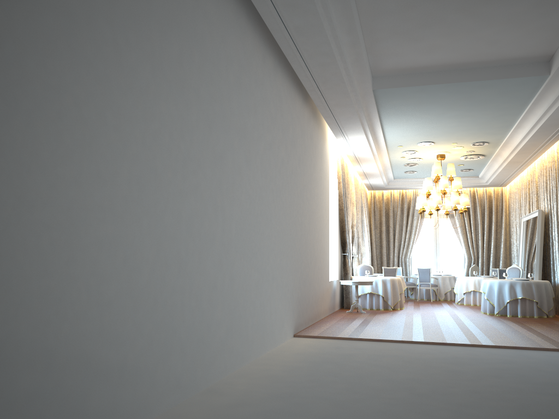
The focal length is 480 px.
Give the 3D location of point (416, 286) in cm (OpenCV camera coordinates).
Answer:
(474, 267, 1673)

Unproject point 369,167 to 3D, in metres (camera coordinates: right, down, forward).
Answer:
(2.69, -1.25, 14.51)

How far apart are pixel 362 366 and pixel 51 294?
3.98 metres

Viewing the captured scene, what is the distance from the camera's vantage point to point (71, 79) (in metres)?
2.84

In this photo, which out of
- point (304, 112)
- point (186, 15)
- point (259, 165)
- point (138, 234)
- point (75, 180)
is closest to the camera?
point (75, 180)

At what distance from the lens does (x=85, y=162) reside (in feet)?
9.69

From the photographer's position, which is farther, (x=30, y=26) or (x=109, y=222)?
(x=109, y=222)

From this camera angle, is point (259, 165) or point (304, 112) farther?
point (304, 112)

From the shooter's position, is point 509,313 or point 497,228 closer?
point 509,313

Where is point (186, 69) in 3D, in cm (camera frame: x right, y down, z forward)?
(-82, -124, 430)

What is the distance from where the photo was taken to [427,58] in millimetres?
8025

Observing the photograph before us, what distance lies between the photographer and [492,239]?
17.5 m

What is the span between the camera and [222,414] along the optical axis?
378 centimetres

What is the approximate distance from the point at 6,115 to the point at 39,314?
104 cm

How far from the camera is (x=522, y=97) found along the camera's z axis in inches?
359

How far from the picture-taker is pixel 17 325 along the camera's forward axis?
2.42 metres

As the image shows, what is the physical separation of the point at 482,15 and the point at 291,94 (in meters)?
3.03

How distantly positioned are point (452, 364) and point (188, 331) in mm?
3404

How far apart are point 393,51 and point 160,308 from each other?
588 centimetres

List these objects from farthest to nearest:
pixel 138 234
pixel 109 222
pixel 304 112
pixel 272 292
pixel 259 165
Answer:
pixel 304 112 > pixel 272 292 > pixel 259 165 > pixel 138 234 > pixel 109 222

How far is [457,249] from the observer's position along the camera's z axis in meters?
24.3

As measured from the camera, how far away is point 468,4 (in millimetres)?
6356

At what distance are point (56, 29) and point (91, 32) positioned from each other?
0.32m
